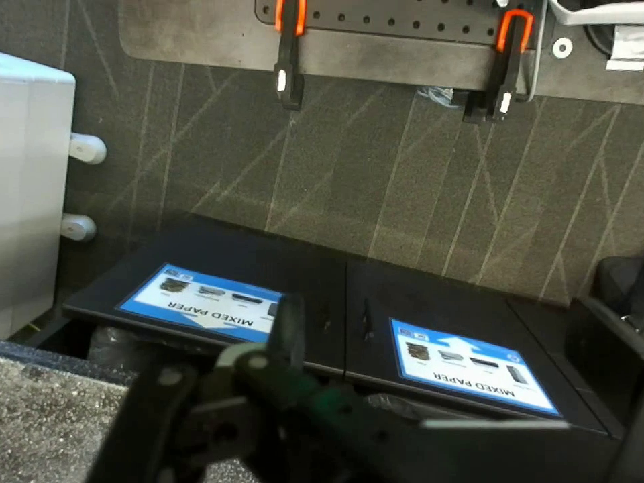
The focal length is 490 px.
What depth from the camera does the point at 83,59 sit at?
133.7 cm

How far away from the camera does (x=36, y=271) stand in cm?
134.6

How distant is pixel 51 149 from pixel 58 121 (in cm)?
7.3

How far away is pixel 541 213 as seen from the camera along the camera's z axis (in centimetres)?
136.1

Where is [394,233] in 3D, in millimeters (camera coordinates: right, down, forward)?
(209, -24, 1400)

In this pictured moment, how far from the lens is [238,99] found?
1.333 metres

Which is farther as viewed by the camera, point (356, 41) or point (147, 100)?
point (147, 100)

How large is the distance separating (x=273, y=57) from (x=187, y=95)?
0.879m

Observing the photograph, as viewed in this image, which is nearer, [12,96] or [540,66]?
[540,66]

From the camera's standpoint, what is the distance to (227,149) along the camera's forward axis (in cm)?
136.9

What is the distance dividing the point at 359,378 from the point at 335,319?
0.616 ft

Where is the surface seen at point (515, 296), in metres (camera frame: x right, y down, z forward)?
(0.564, 0.161, 1.408)

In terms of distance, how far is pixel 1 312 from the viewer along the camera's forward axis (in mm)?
1243

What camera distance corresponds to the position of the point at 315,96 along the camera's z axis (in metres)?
1.315

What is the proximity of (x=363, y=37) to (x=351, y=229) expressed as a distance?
89.6 centimetres

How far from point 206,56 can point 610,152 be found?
1.184m

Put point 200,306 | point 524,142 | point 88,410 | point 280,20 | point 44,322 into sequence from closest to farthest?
point 280,20 → point 88,410 → point 200,306 → point 524,142 → point 44,322

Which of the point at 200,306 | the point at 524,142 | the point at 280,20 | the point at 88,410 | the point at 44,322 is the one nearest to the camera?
the point at 280,20

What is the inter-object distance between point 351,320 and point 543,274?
74.4 centimetres

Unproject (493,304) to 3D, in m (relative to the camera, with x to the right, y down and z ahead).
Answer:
(0.442, 0.164, 1.249)

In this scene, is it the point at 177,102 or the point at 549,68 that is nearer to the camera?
the point at 549,68

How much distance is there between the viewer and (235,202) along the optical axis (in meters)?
1.408

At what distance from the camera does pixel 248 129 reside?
4.430 feet
